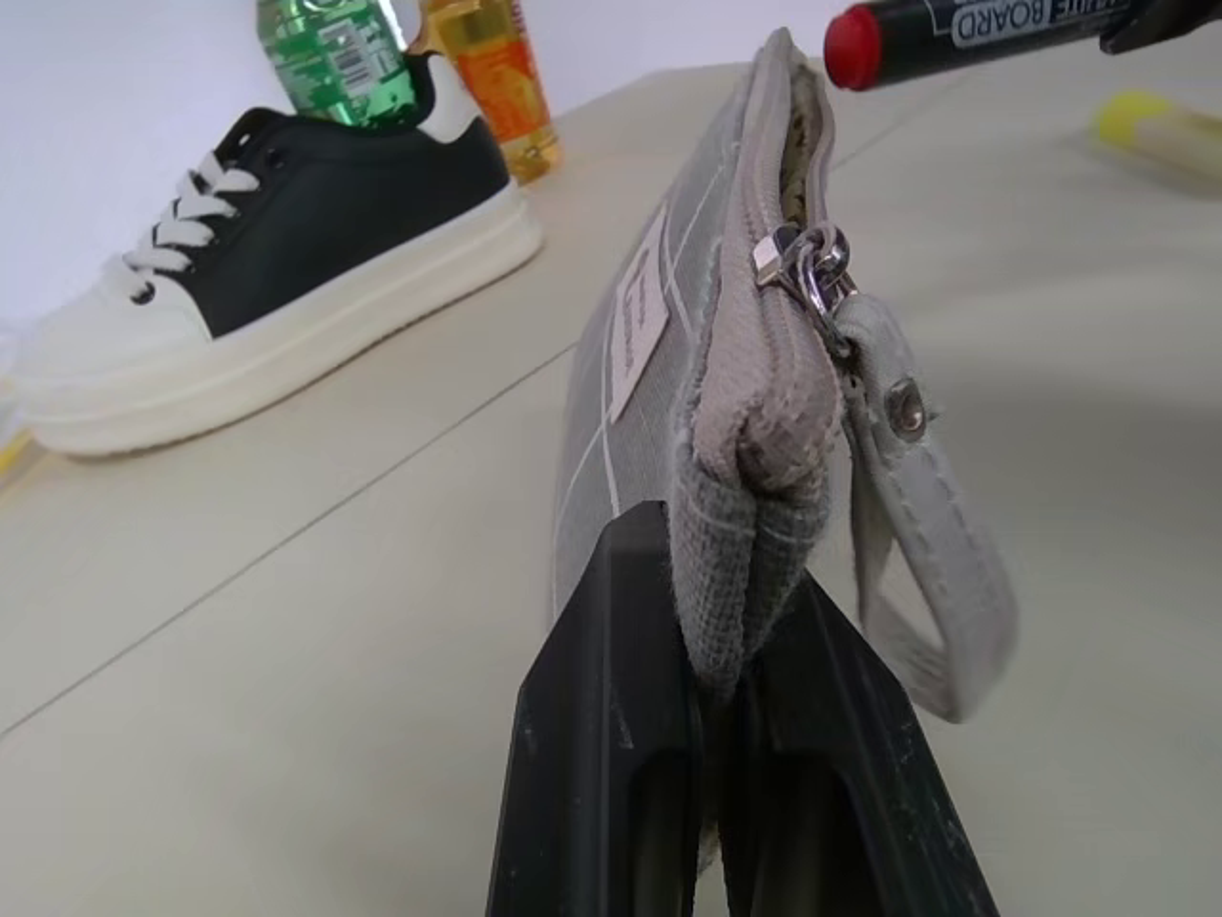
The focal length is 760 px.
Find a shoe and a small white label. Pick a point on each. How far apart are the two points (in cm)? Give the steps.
Shoe: at (316, 237), depth ≈ 34.2 cm
Small white label: at (642, 314), depth ≈ 14.4 cm
Difference across the image ≈ 15.8 cm
Depth difference = 34.2 - 14.4 = 19.8 cm
Straight-line distance = sqrt(difference across the image^2 + depth difference^2) = sqrt(15.8^2 + 19.8^2) = 25.3 cm
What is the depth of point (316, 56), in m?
0.339
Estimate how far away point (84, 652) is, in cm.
23.3
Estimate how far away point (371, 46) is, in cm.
34.7
